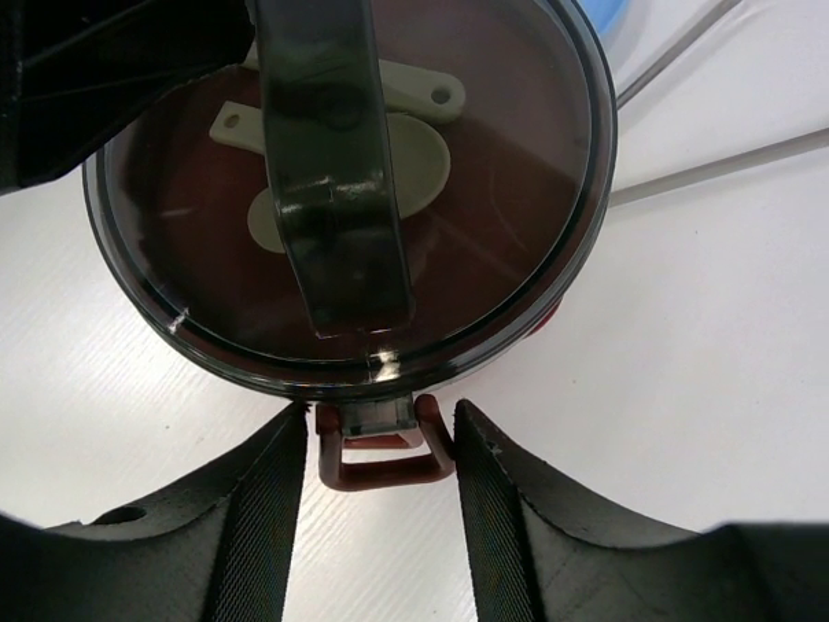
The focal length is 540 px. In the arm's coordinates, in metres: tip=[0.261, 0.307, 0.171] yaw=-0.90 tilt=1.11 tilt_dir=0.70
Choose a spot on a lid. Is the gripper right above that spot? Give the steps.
Lid: at (514, 103)
Going straight down, the gripper lands at: (376, 407)
Offset right in the picture ≈ 0.039 m
Offset up in the picture ≈ 0.085 m
Picture right, in the arm's axes = (cos(yaw), sin(yaw)) = (cos(-0.90), sin(-0.90)) = (0.622, -0.783)
Picture up, in the arm's axes = (-sin(yaw), cos(yaw)) = (0.783, 0.622)
Move = offset right * picture right + offset up * picture up = 0.039 * (0.622, -0.783) + 0.085 * (0.783, 0.622) = (0.091, 0.022) m
Target = tip + move = (0.261, 0.307) + (0.091, 0.022) = (0.352, 0.329) m
Length of the move = sqrt(0.091^2 + 0.022^2) = 0.094 m
Lined up (within 0.02 m)? 0.094 >= 0.02, so no
